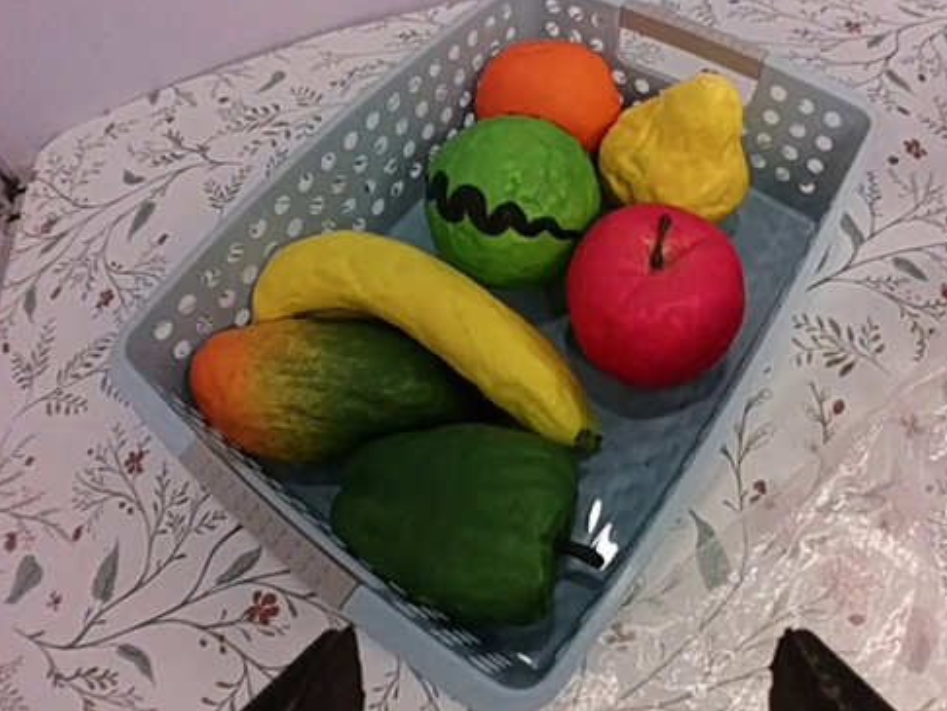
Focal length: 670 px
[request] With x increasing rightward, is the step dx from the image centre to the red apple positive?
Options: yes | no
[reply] yes
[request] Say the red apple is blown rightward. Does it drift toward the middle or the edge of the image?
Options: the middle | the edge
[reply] the edge
